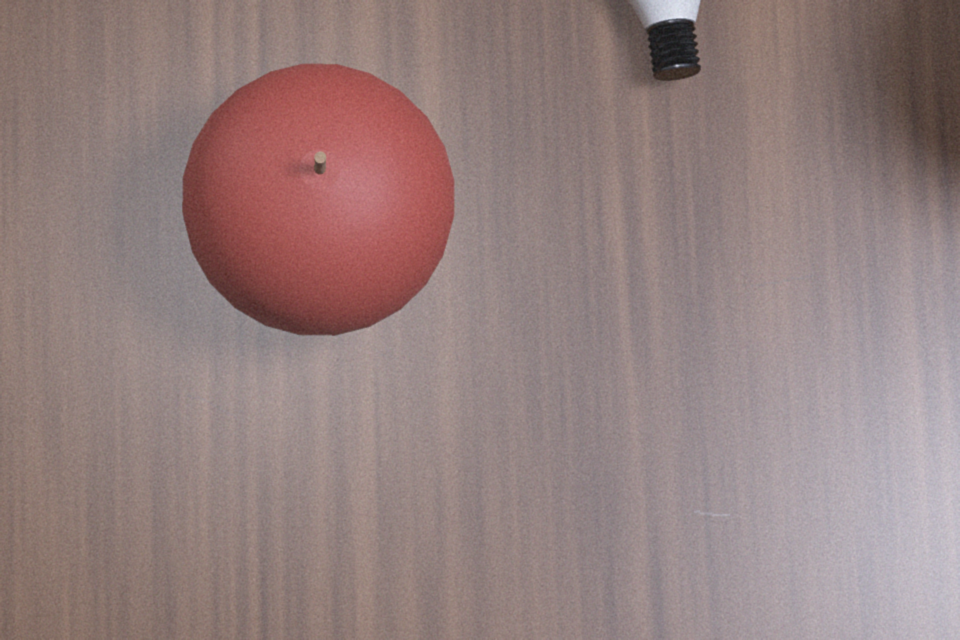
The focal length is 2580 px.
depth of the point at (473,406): 24in.
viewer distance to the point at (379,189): 22in.
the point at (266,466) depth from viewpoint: 24in.
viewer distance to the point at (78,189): 24in.
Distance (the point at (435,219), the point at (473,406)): 2in.
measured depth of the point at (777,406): 24in.
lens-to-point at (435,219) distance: 22in.
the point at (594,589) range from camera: 24in.
